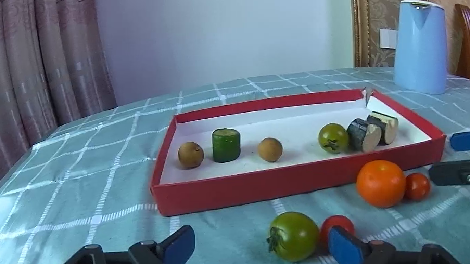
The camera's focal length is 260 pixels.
First claim: the light blue jug at (x=420, y=55) is nearer the camera than the orange fruit at (x=380, y=180). Second claim: the orange fruit at (x=380, y=180) is nearer the camera than the light blue jug at (x=420, y=55). Which is false, the second claim or the first claim?
the first claim
In this frame rotated by 180 degrees, is the round brown fruit at (x=190, y=152) to the right or left of the light blue jug at (x=420, y=55)?
right
If the picture were flipped upside down, would the green tomato at (x=293, y=238) be below the round brown fruit at (x=190, y=152)?
no
Which side of the round brown fruit at (x=190, y=152) needs a block so the orange fruit at (x=380, y=180) can't slide sideways into it, right or left, from the camera's view?
right
Compared with the light blue jug at (x=420, y=55), does the green tomato at (x=293, y=238) need the focus ring turned more toward infinity?
no
If the true camera distance of the round brown fruit at (x=190, y=152) were mistakenly recorded as the distance of the green tomato at (x=293, y=238), would the recorded value for the green tomato at (x=293, y=238) be too high or too low?
too high
